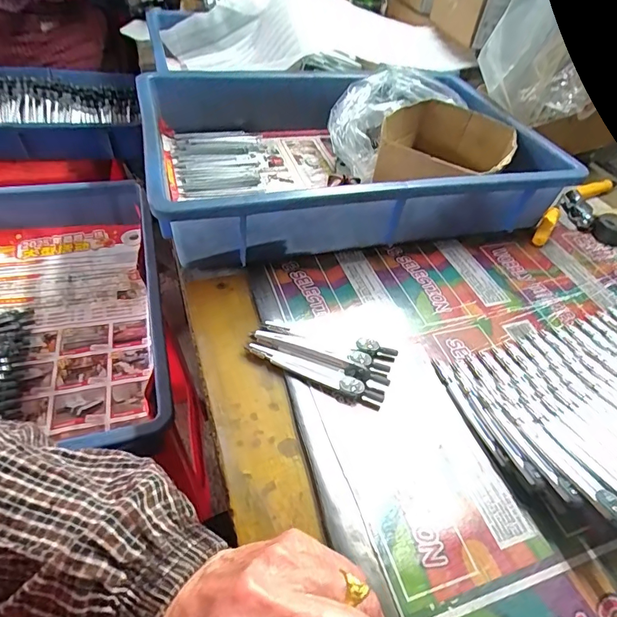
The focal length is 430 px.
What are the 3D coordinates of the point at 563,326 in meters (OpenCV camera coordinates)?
(0.230, 0.016, 0.389)

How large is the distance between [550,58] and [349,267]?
0.363 meters

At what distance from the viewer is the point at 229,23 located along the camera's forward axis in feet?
2.255

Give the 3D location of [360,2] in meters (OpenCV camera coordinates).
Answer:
(0.099, -0.579, 0.815)

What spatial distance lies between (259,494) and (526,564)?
0.162m

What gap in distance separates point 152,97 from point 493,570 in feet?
1.730

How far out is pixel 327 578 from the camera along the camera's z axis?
0.184 metres

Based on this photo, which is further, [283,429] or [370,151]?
[370,151]

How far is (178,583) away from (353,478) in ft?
0.386

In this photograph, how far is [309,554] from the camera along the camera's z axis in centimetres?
19.3

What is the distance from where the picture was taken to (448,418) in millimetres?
318

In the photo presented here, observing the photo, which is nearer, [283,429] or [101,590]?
[101,590]

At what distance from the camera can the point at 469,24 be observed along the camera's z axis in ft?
2.107

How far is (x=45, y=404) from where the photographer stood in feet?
1.543

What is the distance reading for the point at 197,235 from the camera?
35.7cm

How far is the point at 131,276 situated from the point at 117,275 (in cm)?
1.8

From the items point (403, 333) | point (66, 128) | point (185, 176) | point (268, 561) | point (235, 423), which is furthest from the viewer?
point (66, 128)

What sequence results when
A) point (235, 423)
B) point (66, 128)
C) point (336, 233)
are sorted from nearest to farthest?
point (235, 423) < point (336, 233) < point (66, 128)

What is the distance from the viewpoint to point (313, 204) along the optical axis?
36.6 centimetres

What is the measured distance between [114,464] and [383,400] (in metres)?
0.186

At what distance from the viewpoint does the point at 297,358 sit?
32.9 cm

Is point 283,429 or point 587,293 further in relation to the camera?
point 587,293

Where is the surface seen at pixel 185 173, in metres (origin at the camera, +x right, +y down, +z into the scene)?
(-0.142, -0.156, 0.498)
